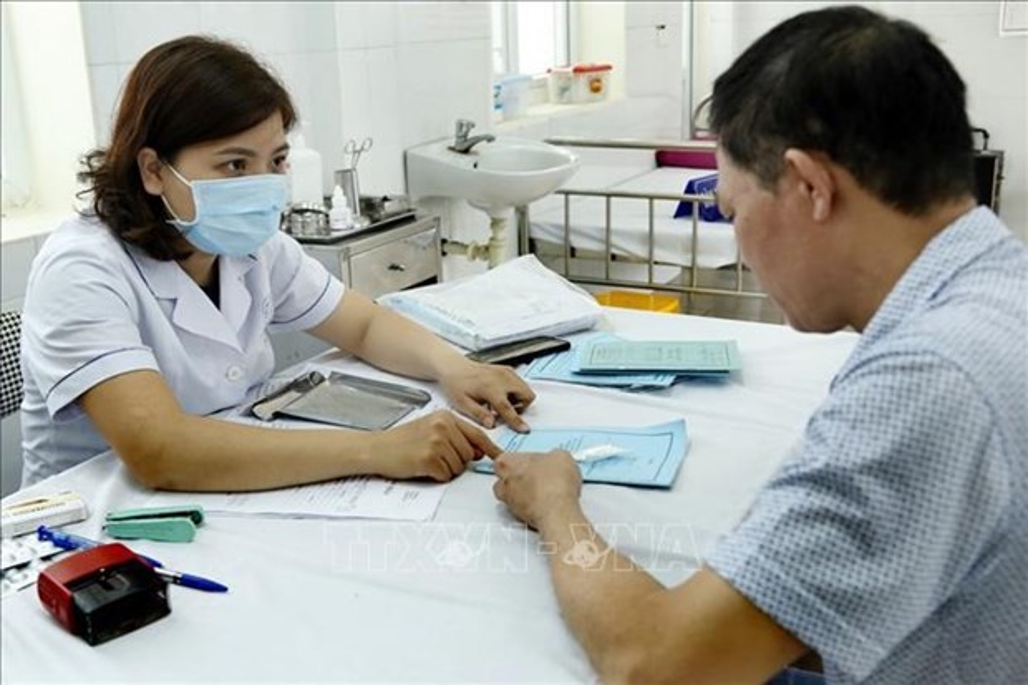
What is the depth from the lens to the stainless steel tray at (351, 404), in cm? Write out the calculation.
Edge pixels: (268, 394), (422, 408)
Real size parallel to the image plane ~ 22.0 cm
Size in pixels = sqrt((422 - 268)**2 + (408 - 394)**2) = 155 px
Focal length ~ 1010 px
Depth = focal length * real size / size in pixels = 1010 * 22.0 / 155 = 143.4 cm
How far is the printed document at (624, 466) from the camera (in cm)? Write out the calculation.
Edge pixels: (506, 450), (689, 438)
Real size parallel to the image plane ~ 22.5 cm
Size in pixels = sqrt((689 - 506)**2 + (450 - 438)**2) = 183 px
Depth = focal length * real size / size in pixels = 1010 * 22.5 / 183 = 124.2 cm
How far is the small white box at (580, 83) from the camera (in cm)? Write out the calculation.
Edge pixels: (549, 84), (609, 80)
Real size parallel to the image plane ~ 25.2 cm
Size in pixels = sqrt((609 - 549)**2 + (84 - 80)**2) = 60 px
Depth = focal length * real size / size in pixels = 1010 * 25.2 / 60 = 424.2 cm
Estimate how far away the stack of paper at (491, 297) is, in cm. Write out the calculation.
Edge pixels: (379, 299), (601, 317)
Real size parallel to the image plane ~ 37.8 cm
Size in pixels = sqrt((601 - 379)**2 + (317 - 299)**2) = 223 px
Depth = focal length * real size / size in pixels = 1010 * 37.8 / 223 = 171.2 cm
